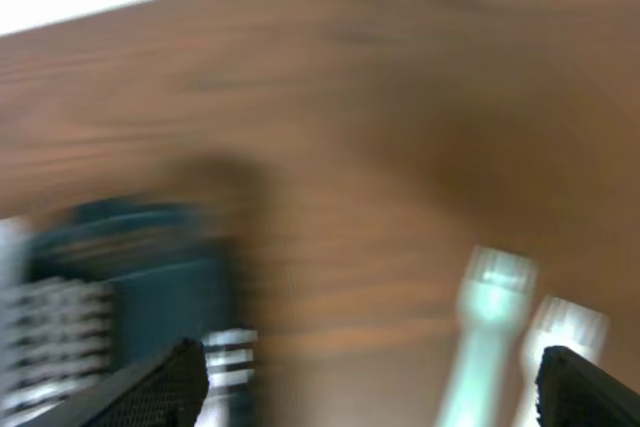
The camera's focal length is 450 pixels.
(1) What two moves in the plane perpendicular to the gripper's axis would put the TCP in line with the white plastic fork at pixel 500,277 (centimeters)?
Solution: right by 8.9 cm, down by 9.7 cm
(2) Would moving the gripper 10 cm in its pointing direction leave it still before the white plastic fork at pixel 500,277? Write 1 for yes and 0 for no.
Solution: 1
